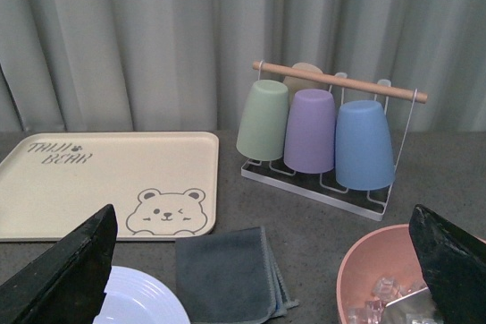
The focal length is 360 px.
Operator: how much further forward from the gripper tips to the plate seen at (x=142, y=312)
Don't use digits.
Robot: fifteen centimetres
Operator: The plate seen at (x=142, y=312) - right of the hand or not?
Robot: no
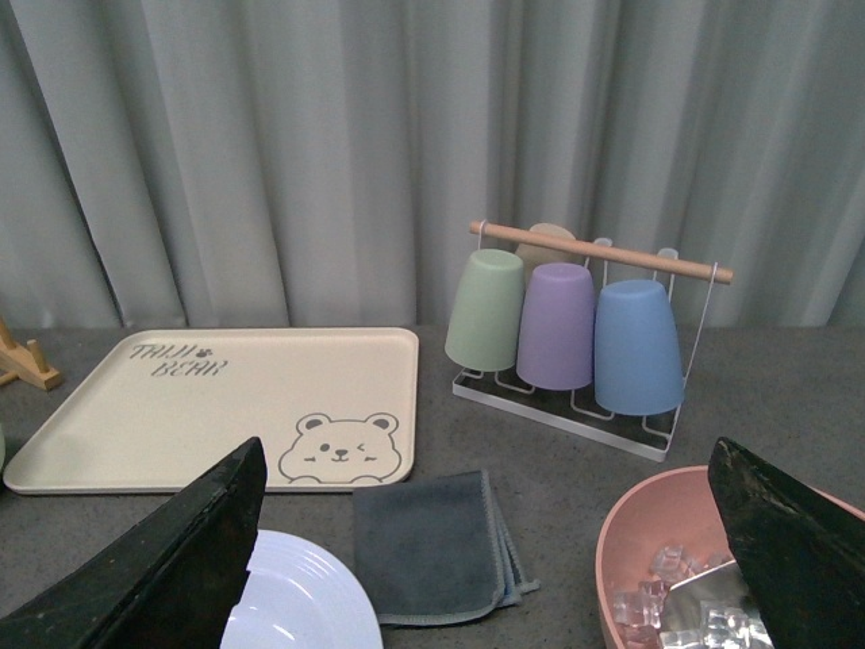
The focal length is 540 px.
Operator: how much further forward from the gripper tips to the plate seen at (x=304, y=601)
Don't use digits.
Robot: fifteen centimetres
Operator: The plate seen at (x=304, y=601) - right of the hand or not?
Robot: no
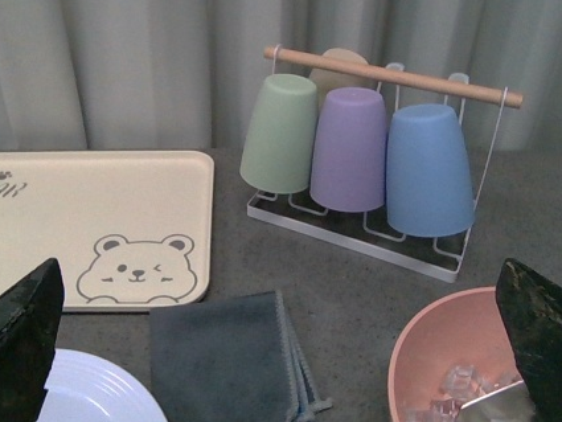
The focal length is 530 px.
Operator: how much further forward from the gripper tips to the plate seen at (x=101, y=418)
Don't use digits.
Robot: fifteen centimetres
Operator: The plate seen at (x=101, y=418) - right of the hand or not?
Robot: no
